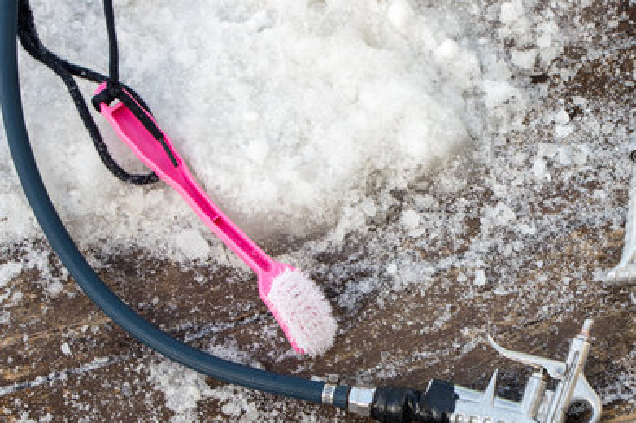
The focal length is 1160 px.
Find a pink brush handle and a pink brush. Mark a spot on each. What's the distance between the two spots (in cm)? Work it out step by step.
Pink brush handle: pixel (182, 183), depth ≈ 82.8 cm
Pink brush: pixel (270, 274), depth ≈ 81.4 cm
Gap across the image ≈ 9.2 cm
Depth gap = 82.8 - 81.4 = 1.4 cm
Distance = √(gap across the image² + depth gap²) = √(9.2² + 1.4²) = 9.3 cm
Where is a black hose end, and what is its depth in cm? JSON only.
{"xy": [415, 404], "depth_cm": 77.1}
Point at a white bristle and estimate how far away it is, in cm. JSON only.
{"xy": [303, 311], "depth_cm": 79.9}
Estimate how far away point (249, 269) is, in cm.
84.4
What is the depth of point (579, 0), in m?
0.903
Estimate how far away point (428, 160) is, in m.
0.855
